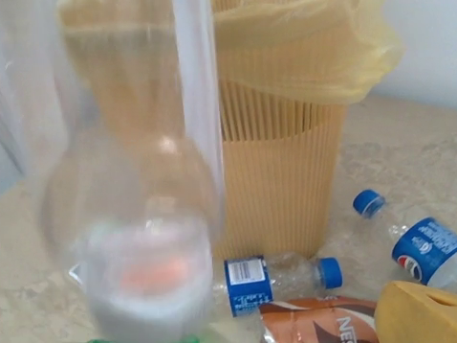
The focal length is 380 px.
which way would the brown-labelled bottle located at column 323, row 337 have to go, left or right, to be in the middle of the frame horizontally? left
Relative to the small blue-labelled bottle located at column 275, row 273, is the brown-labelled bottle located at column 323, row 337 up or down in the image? down
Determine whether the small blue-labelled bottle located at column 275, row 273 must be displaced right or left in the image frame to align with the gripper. left
